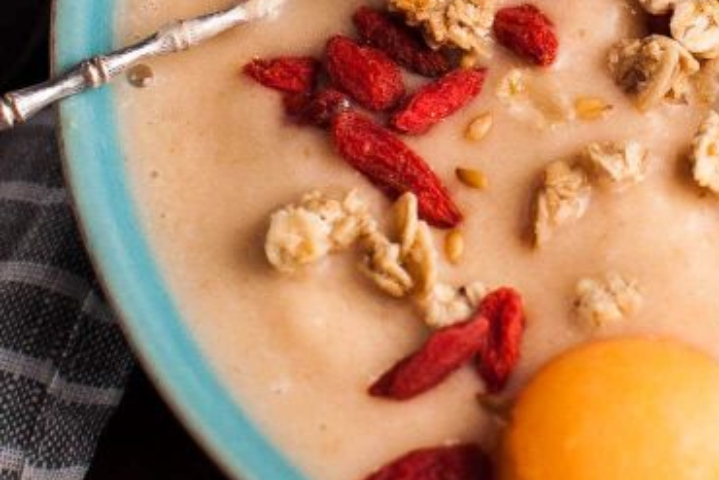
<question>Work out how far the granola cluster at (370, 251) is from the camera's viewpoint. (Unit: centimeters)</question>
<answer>~32.2 centimeters</answer>
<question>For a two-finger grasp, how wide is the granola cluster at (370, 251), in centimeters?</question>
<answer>~0.9 centimeters</answer>
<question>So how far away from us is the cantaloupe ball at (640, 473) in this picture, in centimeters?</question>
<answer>~30.5 centimeters</answer>
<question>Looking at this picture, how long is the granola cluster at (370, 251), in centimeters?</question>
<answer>~2.3 centimeters</answer>
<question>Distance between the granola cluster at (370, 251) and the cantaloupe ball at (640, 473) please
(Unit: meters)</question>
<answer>~0.038 meters</answer>
